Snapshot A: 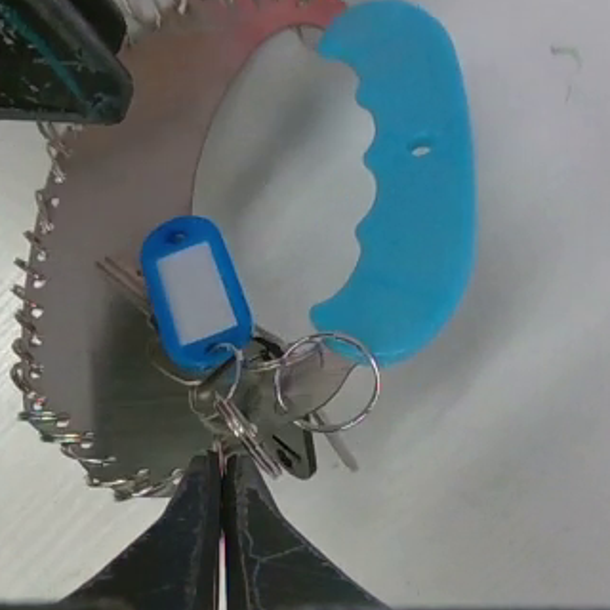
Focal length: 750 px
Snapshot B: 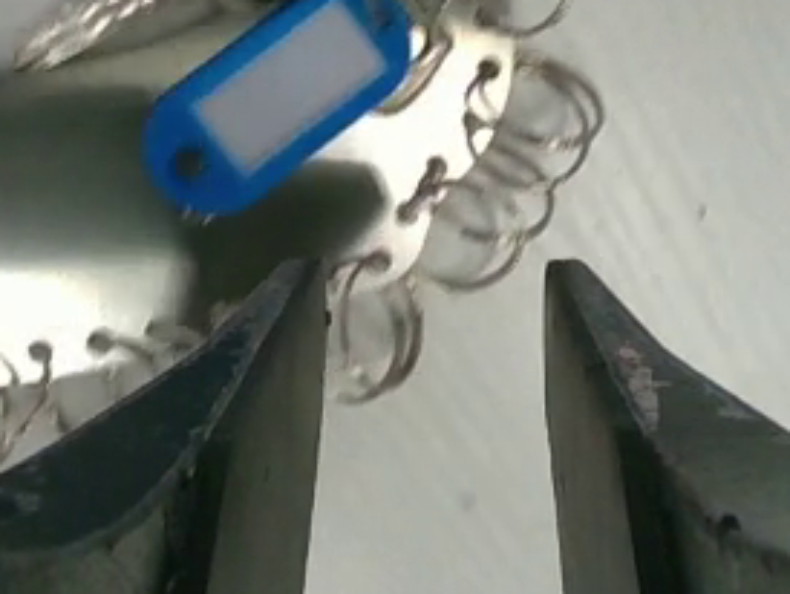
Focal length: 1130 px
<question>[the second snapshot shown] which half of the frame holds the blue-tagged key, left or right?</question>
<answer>left</answer>
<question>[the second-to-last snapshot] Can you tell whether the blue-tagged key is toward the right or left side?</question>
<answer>left</answer>
